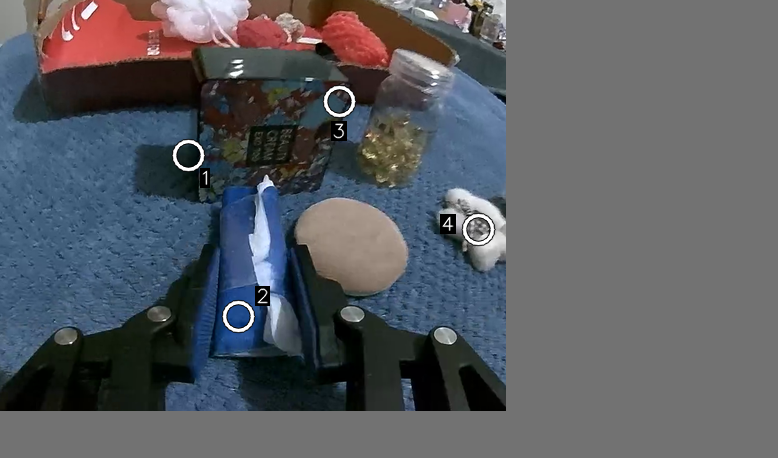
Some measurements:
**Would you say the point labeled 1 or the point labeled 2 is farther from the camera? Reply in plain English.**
The point labeled 1, I'd say.

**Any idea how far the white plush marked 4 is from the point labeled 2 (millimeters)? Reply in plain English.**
The distance is about 141 mm.

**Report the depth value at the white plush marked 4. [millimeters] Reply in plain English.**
About 143 mm.

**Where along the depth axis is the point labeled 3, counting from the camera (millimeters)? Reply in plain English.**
I'd say 130 mm.

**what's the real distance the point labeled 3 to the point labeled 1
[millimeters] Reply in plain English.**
My estimate is 90 mm.

